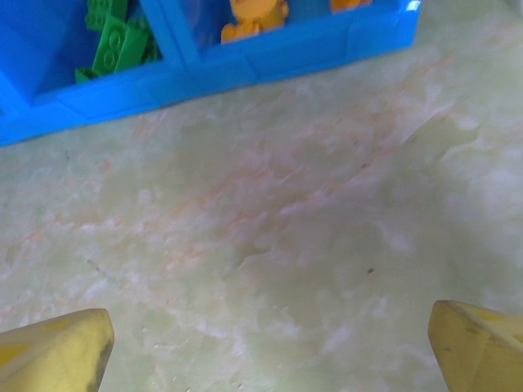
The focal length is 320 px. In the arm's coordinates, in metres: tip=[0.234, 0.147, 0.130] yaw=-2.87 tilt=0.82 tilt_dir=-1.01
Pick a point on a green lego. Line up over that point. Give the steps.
Green lego: pixel (122, 44)
Spot straight below the gripper: (324, 314)
Gap right in the picture ≈ -0.140 m
Gap up in the picture ≈ 0.211 m
Picture right, in the arm's axes = (cos(yaw), sin(yaw)) = (cos(-2.87), sin(-2.87)) = (-0.963, -0.268)
Picture up, in the arm's axes = (-sin(yaw), cos(yaw)) = (0.268, -0.963)
Move = gap right · picture right + gap up · picture up = -0.140 · (-0.963, -0.268) + 0.211 · (0.268, -0.963) = (0.191, -0.166) m
Target = tip + move = (0.234, 0.147) + (0.191, -0.166) = (0.425, -0.019) m
Distance to move = √(0.191² + (-0.166)²) = 0.253 m
Already lined up (within 0.02 m)? 0.253 ≥ 0.02, so no
